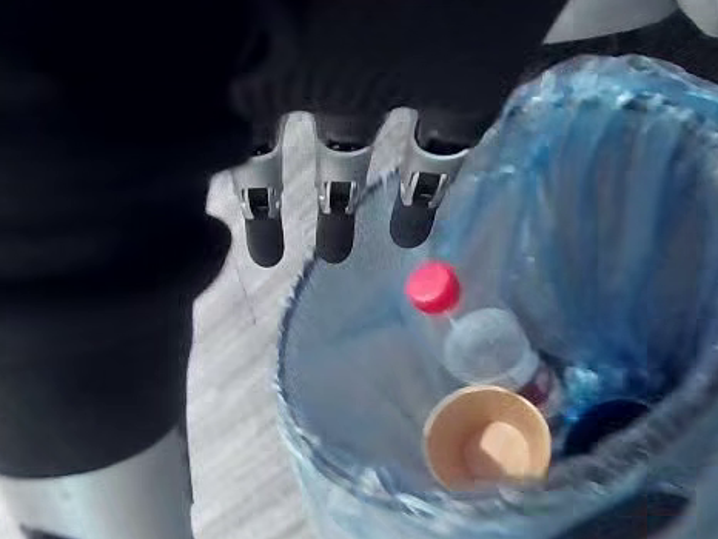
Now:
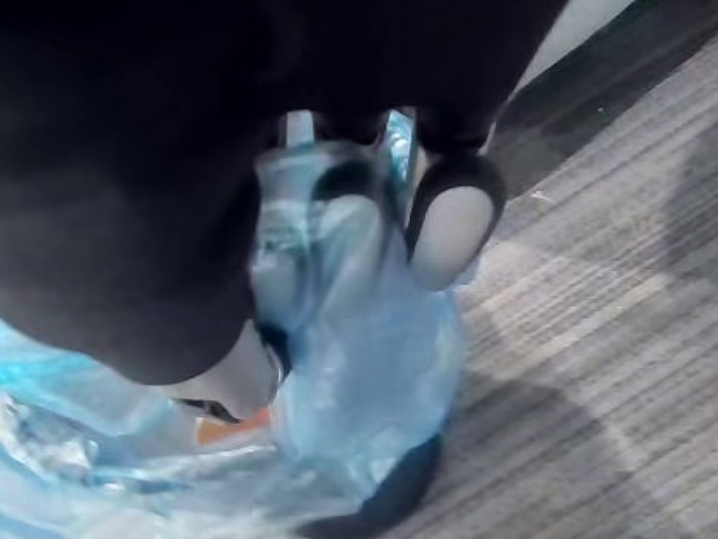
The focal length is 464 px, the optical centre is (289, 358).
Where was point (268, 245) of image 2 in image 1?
moved
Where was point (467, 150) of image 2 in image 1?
on the gripper
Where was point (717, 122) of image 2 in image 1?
out of view
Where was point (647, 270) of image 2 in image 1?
out of view
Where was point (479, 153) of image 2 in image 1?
on the gripper
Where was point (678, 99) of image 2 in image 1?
out of view
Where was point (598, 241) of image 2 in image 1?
out of view
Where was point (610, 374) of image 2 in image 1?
out of view
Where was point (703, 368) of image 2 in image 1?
out of view
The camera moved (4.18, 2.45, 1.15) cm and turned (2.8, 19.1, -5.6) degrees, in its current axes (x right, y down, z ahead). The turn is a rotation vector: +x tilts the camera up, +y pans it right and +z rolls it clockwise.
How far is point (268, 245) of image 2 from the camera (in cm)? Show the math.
Match in image 1: it moved, so can't triangulate
Estimated depth: about 10.2 cm
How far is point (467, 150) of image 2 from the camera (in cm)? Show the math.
Match in image 1: it moves with the camera, so can't triangulate
Estimated depth: about 8.7 cm
